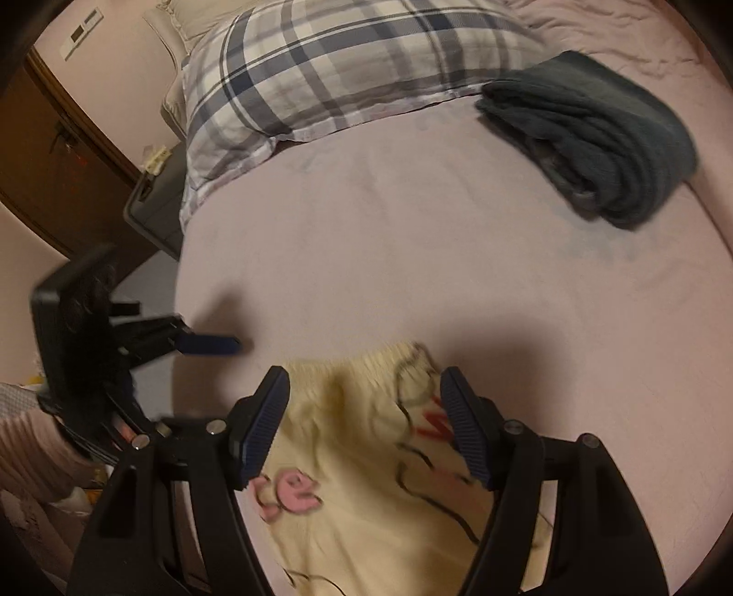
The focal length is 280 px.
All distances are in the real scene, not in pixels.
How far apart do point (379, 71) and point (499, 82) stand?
16.0cm

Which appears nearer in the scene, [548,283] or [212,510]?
[212,510]

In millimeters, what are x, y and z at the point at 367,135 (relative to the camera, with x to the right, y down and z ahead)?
(-3, -207, 313)

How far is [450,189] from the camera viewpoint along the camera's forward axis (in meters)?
0.244

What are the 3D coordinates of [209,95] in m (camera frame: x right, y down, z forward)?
(-0.240, -0.304, 0.283)

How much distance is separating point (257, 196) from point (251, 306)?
0.513 feet

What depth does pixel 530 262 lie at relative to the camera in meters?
0.194

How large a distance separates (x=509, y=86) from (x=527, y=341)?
0.804 ft

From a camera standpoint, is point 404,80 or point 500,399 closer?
point 500,399

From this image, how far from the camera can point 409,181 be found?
0.261 m

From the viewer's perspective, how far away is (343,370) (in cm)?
18.3

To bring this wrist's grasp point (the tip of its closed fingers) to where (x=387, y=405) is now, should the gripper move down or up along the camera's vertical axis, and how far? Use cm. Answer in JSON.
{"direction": "down", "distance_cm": 3.0}

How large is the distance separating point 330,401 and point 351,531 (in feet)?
0.307

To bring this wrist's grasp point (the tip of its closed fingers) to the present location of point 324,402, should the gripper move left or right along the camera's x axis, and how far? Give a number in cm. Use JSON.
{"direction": "left", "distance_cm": 3.0}

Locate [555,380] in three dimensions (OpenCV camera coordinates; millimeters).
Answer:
(129, 57, 156)

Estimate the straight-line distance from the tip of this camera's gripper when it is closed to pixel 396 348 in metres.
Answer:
0.056

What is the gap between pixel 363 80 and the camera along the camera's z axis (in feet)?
0.931

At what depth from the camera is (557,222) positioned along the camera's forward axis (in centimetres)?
20.0

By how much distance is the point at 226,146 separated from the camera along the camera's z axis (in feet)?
1.085

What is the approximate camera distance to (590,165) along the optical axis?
154mm

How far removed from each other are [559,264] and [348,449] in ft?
0.680

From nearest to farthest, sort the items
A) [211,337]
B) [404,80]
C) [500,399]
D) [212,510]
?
1. [212,510]
2. [500,399]
3. [211,337]
4. [404,80]

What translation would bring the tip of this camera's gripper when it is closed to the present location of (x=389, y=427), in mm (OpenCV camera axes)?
(11, 43, 30)

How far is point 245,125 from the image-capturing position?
0.311m

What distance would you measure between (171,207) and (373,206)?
0.867m

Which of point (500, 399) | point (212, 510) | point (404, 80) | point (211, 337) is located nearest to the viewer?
point (212, 510)
